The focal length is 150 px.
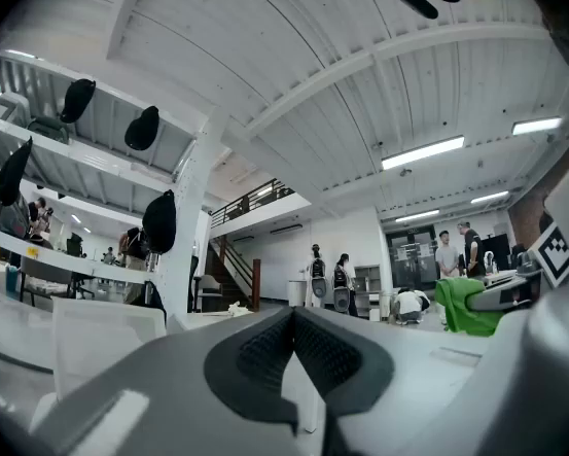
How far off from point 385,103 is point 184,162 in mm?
2248

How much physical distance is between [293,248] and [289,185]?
2.55 metres

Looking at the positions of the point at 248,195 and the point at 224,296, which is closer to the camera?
the point at 224,296

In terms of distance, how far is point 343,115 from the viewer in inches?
64.52

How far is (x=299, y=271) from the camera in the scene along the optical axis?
173.59 inches

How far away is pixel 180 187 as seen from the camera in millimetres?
705

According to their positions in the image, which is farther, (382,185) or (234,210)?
(234,210)

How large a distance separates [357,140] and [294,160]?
3.419 feet

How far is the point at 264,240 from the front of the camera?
567.0cm

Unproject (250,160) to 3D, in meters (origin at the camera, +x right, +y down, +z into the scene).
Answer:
(-0.496, -0.985, 2.130)

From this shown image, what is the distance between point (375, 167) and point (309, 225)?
8.736 feet

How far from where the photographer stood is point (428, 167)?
7.275 feet

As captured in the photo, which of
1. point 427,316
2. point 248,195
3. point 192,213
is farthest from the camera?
point 248,195

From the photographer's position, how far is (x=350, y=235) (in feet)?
12.79

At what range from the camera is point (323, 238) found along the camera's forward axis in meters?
4.34

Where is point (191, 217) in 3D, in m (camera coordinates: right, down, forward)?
(-0.741, -0.084, 1.147)

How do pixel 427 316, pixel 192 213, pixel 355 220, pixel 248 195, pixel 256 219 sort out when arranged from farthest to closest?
1. pixel 248 195
2. pixel 256 219
3. pixel 355 220
4. pixel 427 316
5. pixel 192 213

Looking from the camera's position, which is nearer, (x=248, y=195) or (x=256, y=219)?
(x=256, y=219)

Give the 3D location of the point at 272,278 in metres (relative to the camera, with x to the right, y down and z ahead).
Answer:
(-0.426, 1.701, 5.061)

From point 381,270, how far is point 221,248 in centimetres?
505.9

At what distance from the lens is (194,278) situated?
148.0 centimetres

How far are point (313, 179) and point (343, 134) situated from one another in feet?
3.75

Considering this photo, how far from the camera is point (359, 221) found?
12.604 ft
